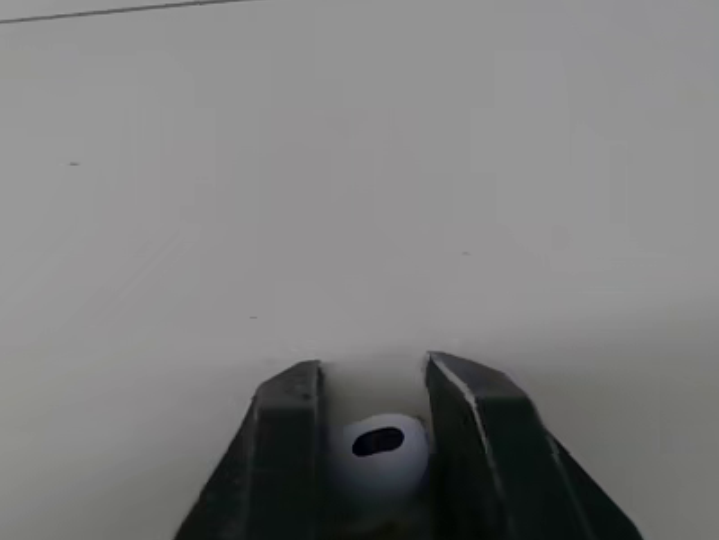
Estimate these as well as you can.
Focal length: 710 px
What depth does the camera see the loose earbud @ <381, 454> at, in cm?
8
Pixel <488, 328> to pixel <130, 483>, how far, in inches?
2
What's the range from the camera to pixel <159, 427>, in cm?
10
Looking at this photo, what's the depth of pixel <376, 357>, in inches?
4
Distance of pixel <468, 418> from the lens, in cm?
7
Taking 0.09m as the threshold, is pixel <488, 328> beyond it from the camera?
yes
